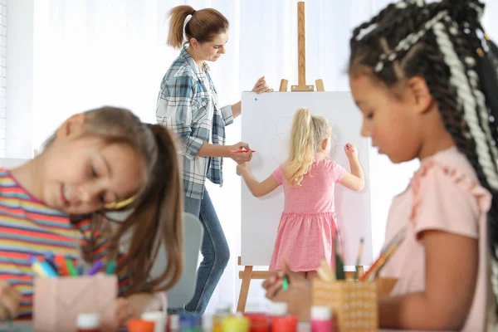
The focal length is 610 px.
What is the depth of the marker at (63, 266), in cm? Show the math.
Opposite edges: (61, 254), (61, 275)
Real span across the line of sight ≈ 3.0 cm
Span in the image = 275 - 254 = 21 px
Distance from the camera = focal length * real span / span in the image = 610 * 3.0 / 21 = 87.1 cm
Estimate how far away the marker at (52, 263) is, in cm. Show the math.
Opposite edges: (52, 252), (57, 275)
Real span across the line of sight ≈ 3.4 cm
Span in the image = sqrt((57 - 52)^2 + (275 - 252)^2) = 24 px
Distance from the camera = focal length * real span / span in the image = 610 * 3.4 / 24 = 86.4 cm
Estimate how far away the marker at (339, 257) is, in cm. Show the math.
Opposite edges: (336, 235), (340, 280)
Real span across the line of sight ≈ 5.7 cm
Span in the image = sqrt((340 - 336)^2 + (280 - 235)^2) = 45 px
Distance from the camera = focal length * real span / span in the image = 610 * 5.7 / 45 = 77.3 cm
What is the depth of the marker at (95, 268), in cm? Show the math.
Opposite edges: (101, 259), (89, 275)
Real span across the line of sight ≈ 2.9 cm
Span in the image = sqrt((101 - 89)^2 + (275 - 259)^2) = 20 px
Distance from the camera = focal length * real span / span in the image = 610 * 2.9 / 20 = 88.5 cm
